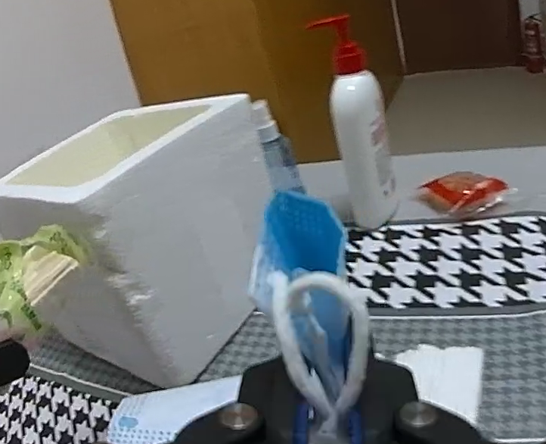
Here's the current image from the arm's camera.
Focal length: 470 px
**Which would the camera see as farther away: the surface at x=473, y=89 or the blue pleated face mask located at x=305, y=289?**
surface at x=473, y=89

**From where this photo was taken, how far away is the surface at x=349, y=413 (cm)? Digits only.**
8.6

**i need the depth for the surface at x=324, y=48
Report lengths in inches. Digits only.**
76.9

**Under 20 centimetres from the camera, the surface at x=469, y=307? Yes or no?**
no

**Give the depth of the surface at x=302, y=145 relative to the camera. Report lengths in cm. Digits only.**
171.6

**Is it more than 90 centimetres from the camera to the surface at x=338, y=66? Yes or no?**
no

